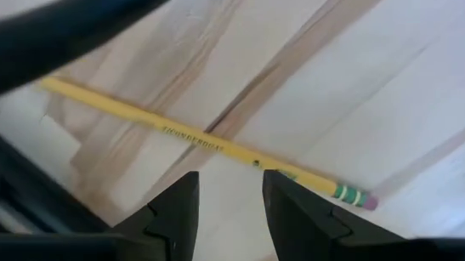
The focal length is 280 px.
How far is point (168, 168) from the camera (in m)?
0.155
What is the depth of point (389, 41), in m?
0.120
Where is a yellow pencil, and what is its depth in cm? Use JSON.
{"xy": [320, 184], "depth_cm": 14.3}
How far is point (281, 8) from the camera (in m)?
0.122
